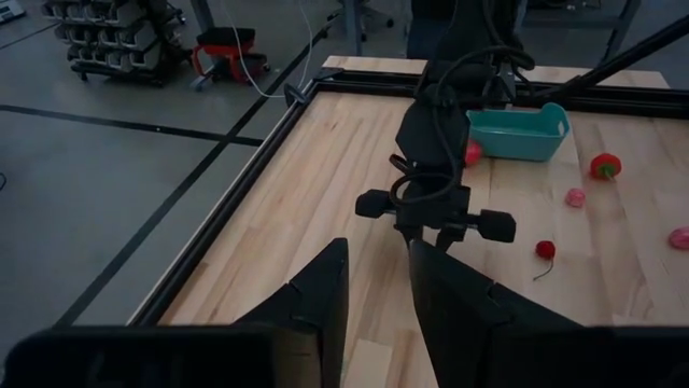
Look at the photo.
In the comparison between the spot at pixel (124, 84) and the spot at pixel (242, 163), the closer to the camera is the spot at pixel (242, 163).
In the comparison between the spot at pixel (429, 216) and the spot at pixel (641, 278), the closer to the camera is the spot at pixel (429, 216).
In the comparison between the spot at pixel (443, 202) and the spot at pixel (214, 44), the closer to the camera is the spot at pixel (443, 202).
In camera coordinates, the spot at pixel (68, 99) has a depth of 9.5 feet.
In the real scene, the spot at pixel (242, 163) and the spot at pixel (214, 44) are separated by 3.9 feet, point to point.
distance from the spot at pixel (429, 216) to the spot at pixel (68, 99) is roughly 11.8 feet
